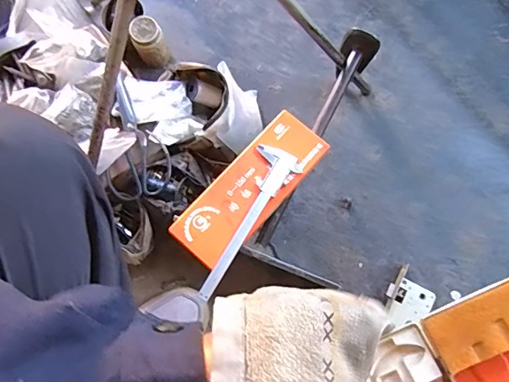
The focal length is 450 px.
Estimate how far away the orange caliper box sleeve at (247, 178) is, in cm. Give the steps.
Endpoints: (309, 128), (190, 252)
True size ≈ 24.0 cm
Size in pixels = √((309 − 190)² + (252 − 128)²) = 172 px
Distance = focal length × true size / size in pixels = 450 × 24.0 / 172 = 62.8 cm
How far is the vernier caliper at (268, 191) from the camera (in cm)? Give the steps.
Endpoints: (270, 145), (207, 301)
True size ≈ 22.7 cm
Size in pixels = √((270 − 207)² + (301 − 145)²) = 168 px
Distance = focal length × true size / size in pixels = 450 × 22.7 / 168 = 60.8 cm
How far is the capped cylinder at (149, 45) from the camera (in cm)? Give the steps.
Endpoints: (137, 16), (163, 67)
True size ≈ 9.6 cm
Size in pixels = √((163 − 137)² + (67 − 16)²) = 57 px
Distance = focal length × true size / size in pixels = 450 × 9.6 / 57 = 75.8 cm
